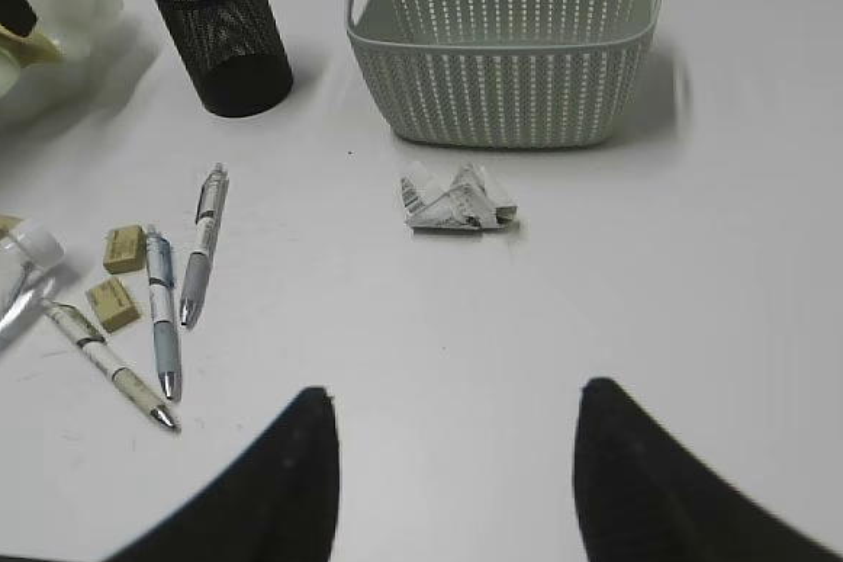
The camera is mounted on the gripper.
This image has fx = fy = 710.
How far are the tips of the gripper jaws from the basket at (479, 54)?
It measures 36.1cm.

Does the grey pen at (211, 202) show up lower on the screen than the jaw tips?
No.

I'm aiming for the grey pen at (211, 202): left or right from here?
left

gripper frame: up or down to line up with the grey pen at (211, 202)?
Go down.

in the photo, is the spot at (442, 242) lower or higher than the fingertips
The spot at (442, 242) is higher in the photo.

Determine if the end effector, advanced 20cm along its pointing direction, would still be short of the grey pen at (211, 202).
yes

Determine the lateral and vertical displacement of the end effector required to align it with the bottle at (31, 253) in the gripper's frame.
The gripper should go 26.2cm left and 9.6cm down.

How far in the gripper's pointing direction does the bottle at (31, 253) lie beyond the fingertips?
Approximately 32.7cm.

